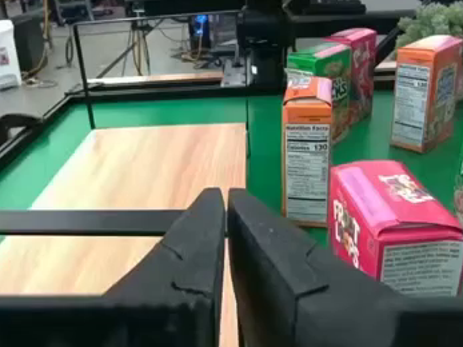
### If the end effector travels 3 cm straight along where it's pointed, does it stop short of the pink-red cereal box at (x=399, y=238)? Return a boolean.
True

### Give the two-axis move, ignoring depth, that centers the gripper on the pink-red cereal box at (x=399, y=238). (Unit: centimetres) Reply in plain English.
8.6 cm right and 5.6 cm down.

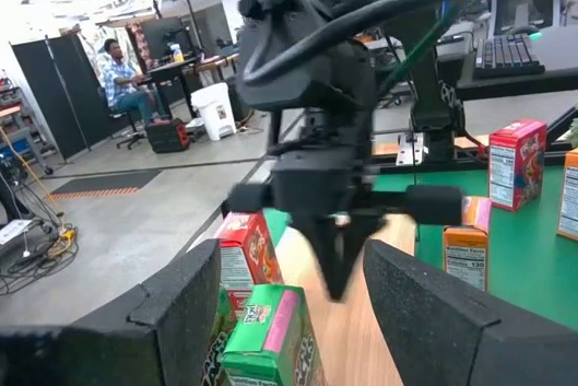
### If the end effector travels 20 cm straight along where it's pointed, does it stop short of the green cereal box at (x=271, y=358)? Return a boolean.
False

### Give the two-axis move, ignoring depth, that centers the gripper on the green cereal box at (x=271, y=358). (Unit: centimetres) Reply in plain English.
0.4 cm left and 12.2 cm down.

